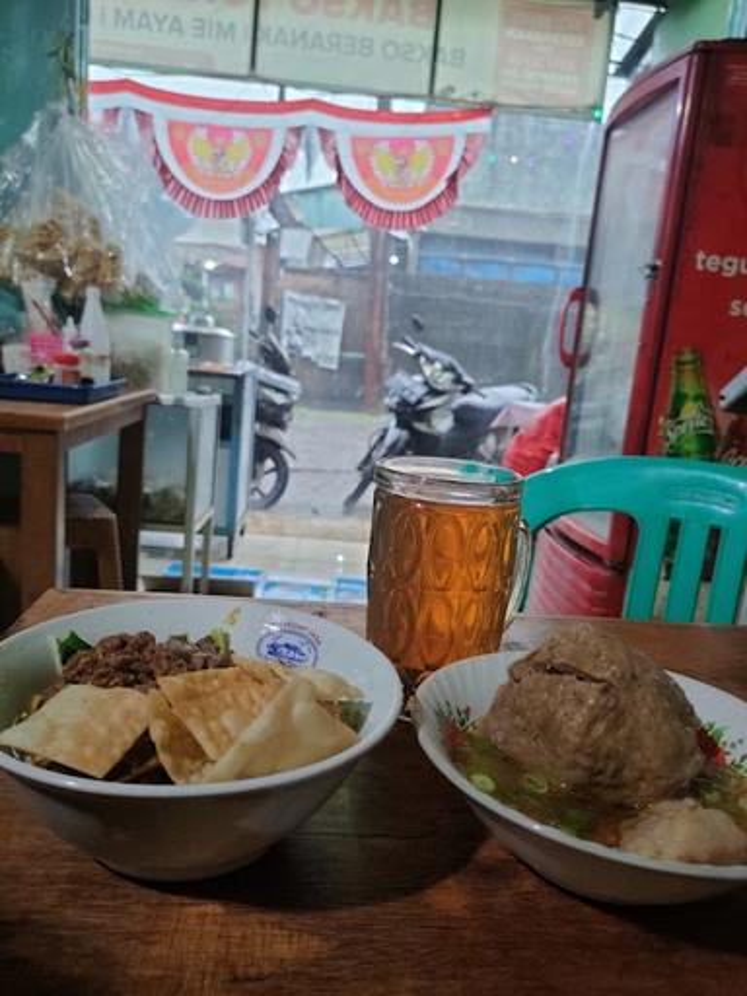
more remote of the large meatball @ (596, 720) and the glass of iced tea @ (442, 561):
The glass of iced tea
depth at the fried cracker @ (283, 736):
551mm
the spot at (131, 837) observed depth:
539mm
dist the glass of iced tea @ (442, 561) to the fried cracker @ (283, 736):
177mm
